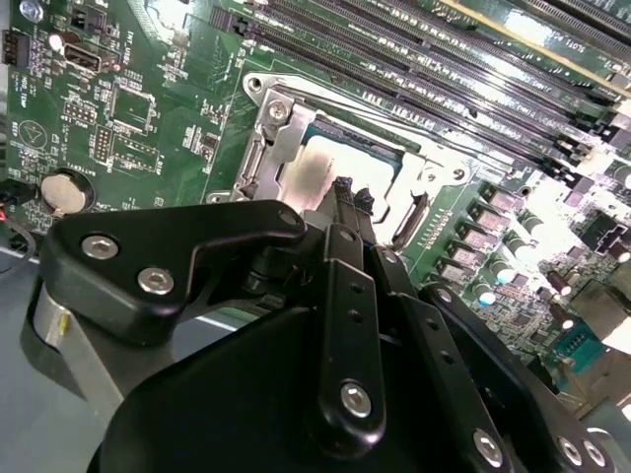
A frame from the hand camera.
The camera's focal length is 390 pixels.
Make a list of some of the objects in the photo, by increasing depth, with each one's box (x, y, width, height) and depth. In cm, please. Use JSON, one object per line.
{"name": "black memory slot", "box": [511, 0, 120, 62], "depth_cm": 13.5}
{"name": "cylindrical capacitor", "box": [48, 32, 33, 22], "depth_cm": 14.1}
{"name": "black memory slot", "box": [247, 24, 295, 139], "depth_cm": 14.6}
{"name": "black memory slot", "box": [316, 0, 257, 122], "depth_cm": 14.7}
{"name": "black memory slot", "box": [267, 0, 291, 147], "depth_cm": 15.8}
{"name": "cylindrical capacitor", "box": [613, 166, 18, 23], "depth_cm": 16.3}
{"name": "green motherboard", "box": [4, 0, 627, 372], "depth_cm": 16.3}
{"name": "cylindrical capacitor", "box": [608, 241, 23, 22], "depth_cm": 17.4}
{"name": "cylindrical capacitor", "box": [522, 214, 24, 26], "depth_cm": 17.5}
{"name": "cylindrical capacitor", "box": [506, 237, 27, 25], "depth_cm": 17.8}
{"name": "cylindrical capacitor", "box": [489, 259, 28, 26], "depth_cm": 18.4}
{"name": "cylindrical capacitor", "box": [546, 270, 26, 27], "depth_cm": 18.9}
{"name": "cylindrical capacitor", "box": [473, 283, 23, 23], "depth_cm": 19.0}
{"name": "cylindrical capacitor", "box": [549, 303, 26, 27], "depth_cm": 19.4}

